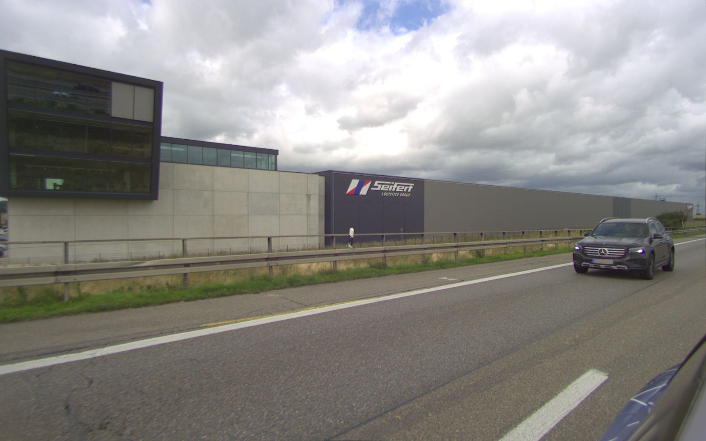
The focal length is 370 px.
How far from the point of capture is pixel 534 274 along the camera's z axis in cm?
1011

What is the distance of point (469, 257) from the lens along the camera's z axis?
1375cm

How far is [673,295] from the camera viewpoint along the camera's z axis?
288 inches

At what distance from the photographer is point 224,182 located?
62963 millimetres

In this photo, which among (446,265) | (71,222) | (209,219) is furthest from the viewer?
(209,219)

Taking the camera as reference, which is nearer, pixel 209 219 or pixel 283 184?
pixel 209 219

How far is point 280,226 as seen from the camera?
6962cm

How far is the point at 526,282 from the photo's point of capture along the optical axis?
8.76m

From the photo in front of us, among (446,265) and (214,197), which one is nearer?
(446,265)

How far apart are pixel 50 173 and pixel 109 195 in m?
26.1

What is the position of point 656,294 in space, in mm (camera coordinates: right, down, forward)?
(6245, 1519, 7390)

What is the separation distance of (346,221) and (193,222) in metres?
31.8

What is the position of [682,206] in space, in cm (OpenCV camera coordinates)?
(6060, -167, 6613)

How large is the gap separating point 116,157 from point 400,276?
174 ft

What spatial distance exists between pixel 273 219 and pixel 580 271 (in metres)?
61.7

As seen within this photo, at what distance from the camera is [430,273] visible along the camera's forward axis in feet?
34.1

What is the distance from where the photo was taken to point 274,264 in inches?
355

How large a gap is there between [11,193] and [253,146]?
37.0m

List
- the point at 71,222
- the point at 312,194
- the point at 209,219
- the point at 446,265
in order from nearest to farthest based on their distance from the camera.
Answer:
the point at 446,265 → the point at 71,222 → the point at 209,219 → the point at 312,194

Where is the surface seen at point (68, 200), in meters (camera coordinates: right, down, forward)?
(-38.25, -2.14, 49.90)

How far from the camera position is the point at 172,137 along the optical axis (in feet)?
207

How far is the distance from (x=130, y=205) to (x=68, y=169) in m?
25.3

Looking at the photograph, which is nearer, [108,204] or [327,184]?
[108,204]
